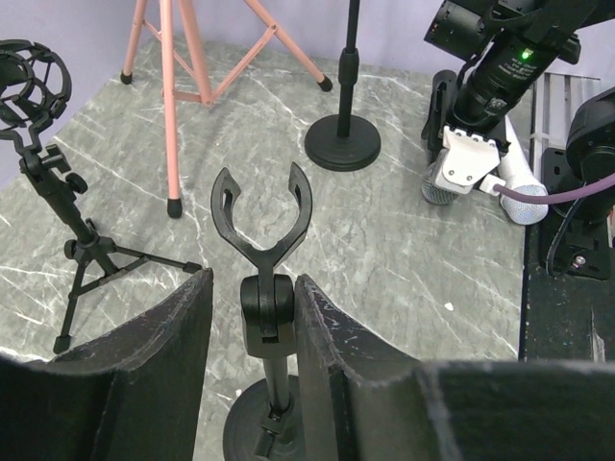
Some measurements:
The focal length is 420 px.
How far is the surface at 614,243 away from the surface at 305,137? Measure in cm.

41.0

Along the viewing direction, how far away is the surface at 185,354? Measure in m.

0.099

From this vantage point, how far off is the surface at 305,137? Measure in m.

0.614

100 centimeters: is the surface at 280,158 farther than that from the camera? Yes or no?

No.

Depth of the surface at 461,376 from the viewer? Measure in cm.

3.5

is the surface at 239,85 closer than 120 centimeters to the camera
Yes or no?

Yes.

